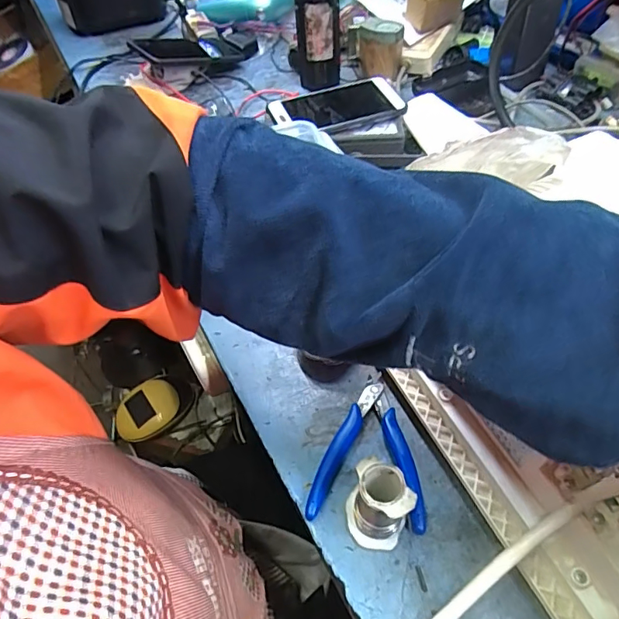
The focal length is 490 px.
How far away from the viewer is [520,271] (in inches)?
7.26

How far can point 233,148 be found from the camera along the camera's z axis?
0.777 feet

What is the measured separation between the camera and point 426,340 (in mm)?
204

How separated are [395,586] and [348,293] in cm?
21.2

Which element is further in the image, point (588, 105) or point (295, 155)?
point (588, 105)

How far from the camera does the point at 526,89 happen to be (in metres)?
0.683

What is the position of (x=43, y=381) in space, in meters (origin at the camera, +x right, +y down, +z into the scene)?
(-0.132, 0.036, 0.243)

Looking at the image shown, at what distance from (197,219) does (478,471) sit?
0.257 metres

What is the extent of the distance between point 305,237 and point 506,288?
88 mm

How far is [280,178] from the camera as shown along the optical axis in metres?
0.227

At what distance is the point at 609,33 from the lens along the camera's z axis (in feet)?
1.911

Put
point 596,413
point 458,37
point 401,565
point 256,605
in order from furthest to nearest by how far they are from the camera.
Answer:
point 458,37
point 256,605
point 401,565
point 596,413

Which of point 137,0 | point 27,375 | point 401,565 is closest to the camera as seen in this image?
point 27,375

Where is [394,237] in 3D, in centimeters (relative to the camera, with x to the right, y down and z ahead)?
(3.7, -3.2, 21.4)

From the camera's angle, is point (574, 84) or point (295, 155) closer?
point (295, 155)

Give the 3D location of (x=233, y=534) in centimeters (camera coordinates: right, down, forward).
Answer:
(-6.1, 18.1, 39.4)

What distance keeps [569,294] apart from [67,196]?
196 mm

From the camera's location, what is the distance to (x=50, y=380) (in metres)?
0.248

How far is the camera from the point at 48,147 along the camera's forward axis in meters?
0.206

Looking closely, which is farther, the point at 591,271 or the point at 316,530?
the point at 316,530

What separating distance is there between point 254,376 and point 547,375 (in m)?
0.278

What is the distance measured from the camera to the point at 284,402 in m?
0.403

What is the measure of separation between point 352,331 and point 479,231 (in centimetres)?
6.9
